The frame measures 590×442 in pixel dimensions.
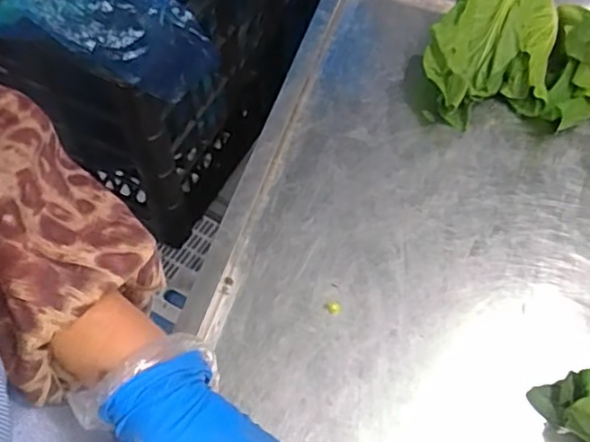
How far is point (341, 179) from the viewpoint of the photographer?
0.537 m

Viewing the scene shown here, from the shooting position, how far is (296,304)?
18.60 inches

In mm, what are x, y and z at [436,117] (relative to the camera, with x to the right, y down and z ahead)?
(133, -97, 570)

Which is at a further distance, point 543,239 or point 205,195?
point 205,195

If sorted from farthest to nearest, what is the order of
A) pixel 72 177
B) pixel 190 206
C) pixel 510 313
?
pixel 190 206 → pixel 510 313 → pixel 72 177

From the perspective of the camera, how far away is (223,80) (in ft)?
2.327

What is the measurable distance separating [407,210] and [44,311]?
0.324m

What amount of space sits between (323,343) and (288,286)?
55 mm

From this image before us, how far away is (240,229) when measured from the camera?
490 mm

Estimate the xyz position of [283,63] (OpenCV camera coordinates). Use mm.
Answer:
(-14, -211, 837)

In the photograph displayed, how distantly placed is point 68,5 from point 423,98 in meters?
0.309

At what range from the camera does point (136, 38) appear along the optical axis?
19.79 inches

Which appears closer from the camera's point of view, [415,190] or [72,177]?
[72,177]

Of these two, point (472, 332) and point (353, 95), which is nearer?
point (472, 332)

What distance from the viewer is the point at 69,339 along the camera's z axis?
0.979ft

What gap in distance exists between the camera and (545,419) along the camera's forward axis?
43.0 cm

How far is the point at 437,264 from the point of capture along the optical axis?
49.2 centimetres

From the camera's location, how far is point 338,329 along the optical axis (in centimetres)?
46.3

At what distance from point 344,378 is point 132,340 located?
19.4cm

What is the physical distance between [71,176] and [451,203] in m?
0.308

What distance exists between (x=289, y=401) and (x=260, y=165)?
0.647ft

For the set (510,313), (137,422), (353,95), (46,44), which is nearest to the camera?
(137,422)

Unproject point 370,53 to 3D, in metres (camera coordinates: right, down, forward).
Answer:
(0.077, -0.166, 0.613)
